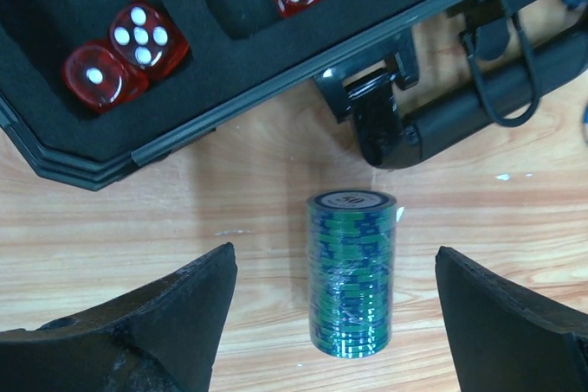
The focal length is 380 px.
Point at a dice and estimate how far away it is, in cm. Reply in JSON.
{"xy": [106, 82], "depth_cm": 11.2}
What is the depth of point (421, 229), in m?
0.20
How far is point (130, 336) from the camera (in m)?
0.07
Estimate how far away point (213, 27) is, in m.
0.11
